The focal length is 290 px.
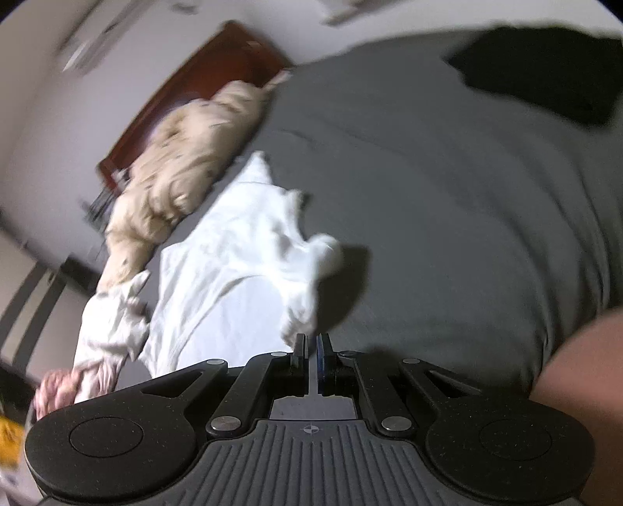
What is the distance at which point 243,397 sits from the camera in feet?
0.226

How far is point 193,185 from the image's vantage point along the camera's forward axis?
0.782m

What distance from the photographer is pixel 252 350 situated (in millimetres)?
290

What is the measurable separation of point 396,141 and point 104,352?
2.450 ft

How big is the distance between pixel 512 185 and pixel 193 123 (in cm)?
104.8

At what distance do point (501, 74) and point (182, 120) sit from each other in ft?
4.668

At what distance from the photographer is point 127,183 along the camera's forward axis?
175.3cm

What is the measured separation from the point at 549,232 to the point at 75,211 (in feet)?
9.206

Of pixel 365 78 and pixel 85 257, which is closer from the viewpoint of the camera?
pixel 365 78

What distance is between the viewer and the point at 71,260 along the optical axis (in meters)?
1.991

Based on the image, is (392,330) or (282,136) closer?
(392,330)

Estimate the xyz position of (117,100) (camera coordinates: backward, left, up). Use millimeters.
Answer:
(-1516, 1430, 1239)

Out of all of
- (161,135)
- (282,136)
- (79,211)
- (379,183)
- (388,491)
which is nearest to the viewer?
(388,491)

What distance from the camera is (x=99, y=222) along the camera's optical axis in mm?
1959

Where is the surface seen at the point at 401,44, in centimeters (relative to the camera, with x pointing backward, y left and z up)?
(-51.2, -21.1, 52.8)

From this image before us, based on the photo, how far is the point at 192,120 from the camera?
93.2 centimetres

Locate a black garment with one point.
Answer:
[545,74]

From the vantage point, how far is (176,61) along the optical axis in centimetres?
150.3
